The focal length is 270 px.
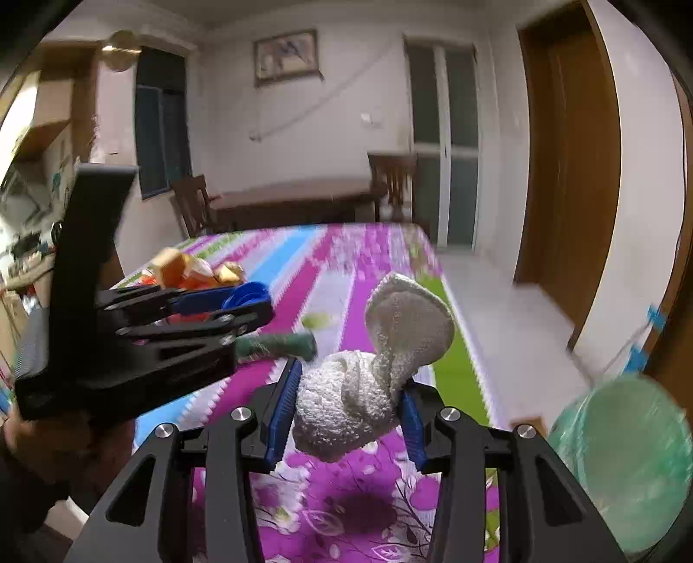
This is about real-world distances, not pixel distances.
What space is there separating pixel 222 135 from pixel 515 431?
2.73 m

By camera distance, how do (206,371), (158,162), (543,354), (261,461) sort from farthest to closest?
(158,162) → (543,354) → (206,371) → (261,461)

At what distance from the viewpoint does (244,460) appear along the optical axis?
0.192 feet

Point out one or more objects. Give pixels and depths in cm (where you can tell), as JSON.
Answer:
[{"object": "cap", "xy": [247, 295], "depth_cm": 18.1}, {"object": "green bag", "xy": [628, 459]}, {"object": "green rolled scrap", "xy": [277, 344], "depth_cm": 24.3}, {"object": "crumpled white tissue", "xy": [368, 381], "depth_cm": 9.9}]

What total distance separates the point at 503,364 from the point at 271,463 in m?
1.41

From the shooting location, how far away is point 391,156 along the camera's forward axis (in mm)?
1935

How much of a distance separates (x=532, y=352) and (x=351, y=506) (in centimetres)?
150.0

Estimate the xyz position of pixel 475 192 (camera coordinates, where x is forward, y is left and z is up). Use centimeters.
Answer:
(214.8, -120.6, 95.8)

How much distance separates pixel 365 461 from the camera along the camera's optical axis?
15.2 centimetres

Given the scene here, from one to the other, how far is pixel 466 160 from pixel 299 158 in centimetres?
150.3

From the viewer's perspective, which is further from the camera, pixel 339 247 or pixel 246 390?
pixel 339 247

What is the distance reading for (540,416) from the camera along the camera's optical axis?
84.5cm

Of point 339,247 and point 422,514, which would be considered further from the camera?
point 339,247

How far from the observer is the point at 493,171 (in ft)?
6.47

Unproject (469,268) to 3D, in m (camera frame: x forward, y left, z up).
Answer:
(2.165, -1.088, 0.235)

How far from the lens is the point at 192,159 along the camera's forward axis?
6.488ft

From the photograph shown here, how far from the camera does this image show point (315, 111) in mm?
1856

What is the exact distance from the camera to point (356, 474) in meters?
0.14
